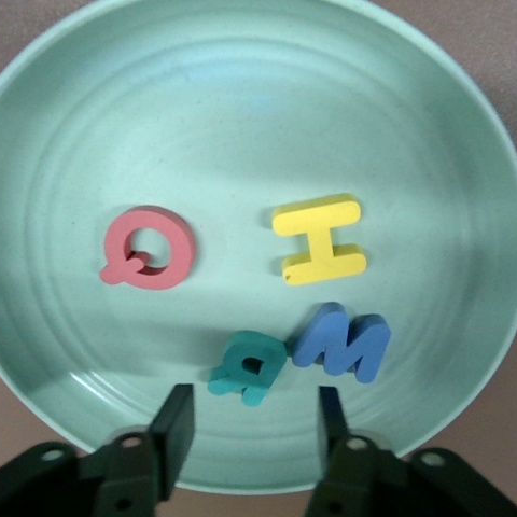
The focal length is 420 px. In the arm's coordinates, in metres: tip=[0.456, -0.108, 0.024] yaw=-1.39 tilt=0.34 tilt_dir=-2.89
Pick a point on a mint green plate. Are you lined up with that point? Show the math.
Mint green plate: at (217, 112)
Spot straight below the gripper: (256, 384)
Error right in the picture ≈ -0.009 m
Error up in the picture ≈ 0.113 m
Picture right, in the arm's axes = (cos(yaw), sin(yaw)) = (cos(-1.39), sin(-1.39)) = (0.180, -0.984)
Picture up, in the arm's axes = (-sin(yaw), cos(yaw)) = (0.984, 0.180)
Move = error right × picture right + error up × picture up = -0.009 × (0.180, -0.984) + 0.113 × (0.984, 0.180) = (0.110, 0.029) m
Target = tip + move = (0.456, -0.108) + (0.110, 0.029) = (0.566, -0.079) m
Distance to move = √(0.110² + 0.029²) = 0.114 m
Lined up (within 0.02 m)? 0.114 ≥ 0.02, so no
